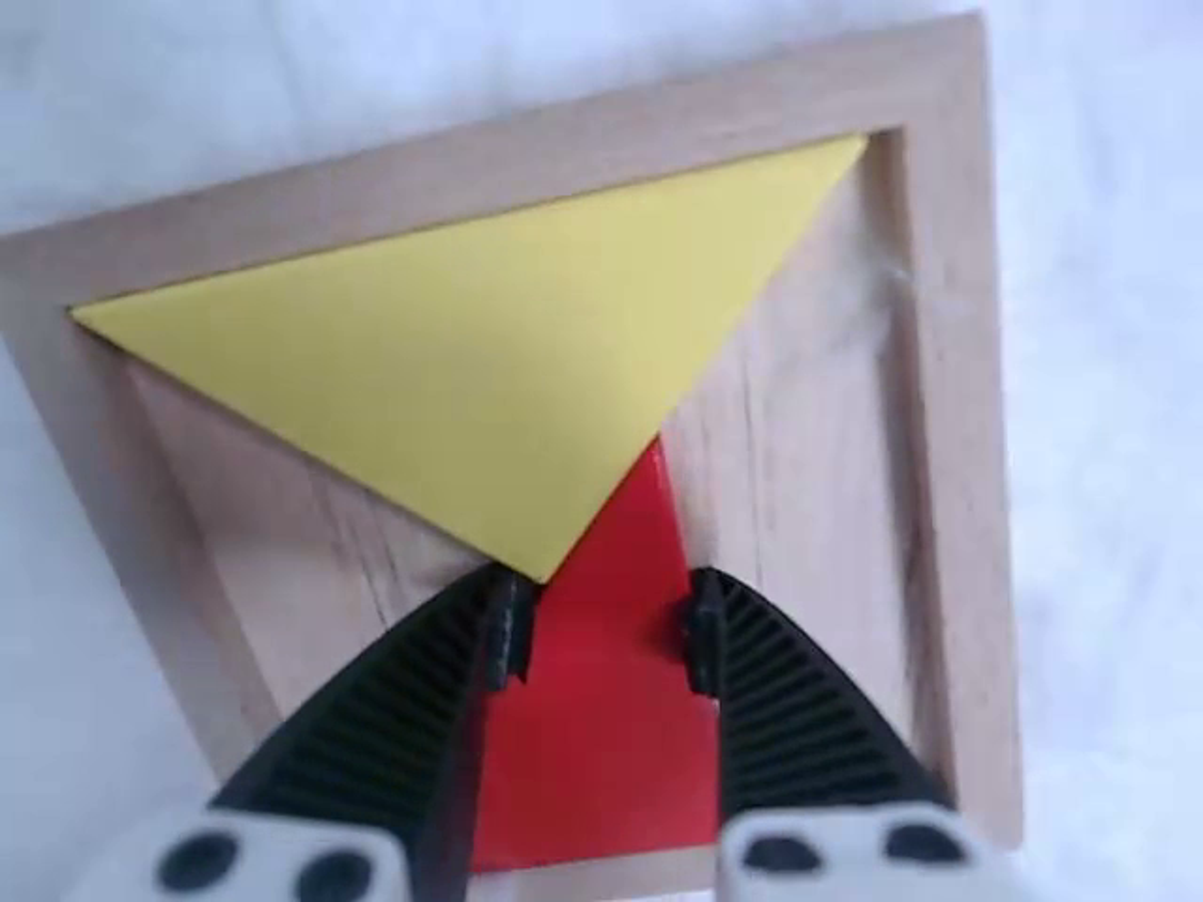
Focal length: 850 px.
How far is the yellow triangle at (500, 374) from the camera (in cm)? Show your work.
Actual span ≈ 5.9 cm
Endpoints: (467, 222), (545, 577)
Span in pixels = sqrt((545 - 467)^2 + (577 - 222)^2) = 363 px
Depth = focal length * actual span / span in pixels = 850 * 5.9 / 363 = 13.8 cm
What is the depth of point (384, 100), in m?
0.118
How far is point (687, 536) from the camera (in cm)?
14.6
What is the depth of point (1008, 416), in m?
0.130
